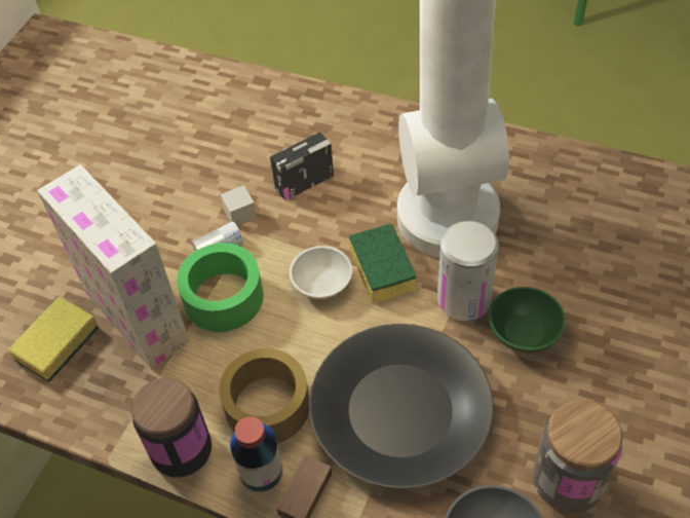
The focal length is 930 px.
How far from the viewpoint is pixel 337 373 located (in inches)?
43.23

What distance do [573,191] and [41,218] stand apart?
0.74 m

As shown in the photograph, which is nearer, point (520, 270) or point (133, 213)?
point (520, 270)

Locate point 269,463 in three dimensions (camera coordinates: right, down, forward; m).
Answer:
(-0.080, 0.217, 0.985)

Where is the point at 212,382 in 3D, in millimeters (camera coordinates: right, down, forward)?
(-161, 150, 1115)

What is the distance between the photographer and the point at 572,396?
108.4 centimetres

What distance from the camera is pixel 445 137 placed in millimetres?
1075

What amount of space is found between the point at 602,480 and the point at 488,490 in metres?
0.12

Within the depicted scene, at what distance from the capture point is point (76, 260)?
1.11 m

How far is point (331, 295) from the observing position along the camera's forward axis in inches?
45.39

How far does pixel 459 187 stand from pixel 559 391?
0.877 ft

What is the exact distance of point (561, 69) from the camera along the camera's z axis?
2.68 meters

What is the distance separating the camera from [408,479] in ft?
3.31

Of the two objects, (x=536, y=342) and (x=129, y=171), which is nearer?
(x=536, y=342)

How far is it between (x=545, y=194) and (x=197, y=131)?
51.3cm

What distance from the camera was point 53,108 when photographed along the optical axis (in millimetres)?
1417

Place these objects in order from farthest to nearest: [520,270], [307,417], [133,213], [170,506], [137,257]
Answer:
[170,506] > [133,213] > [520,270] > [307,417] > [137,257]
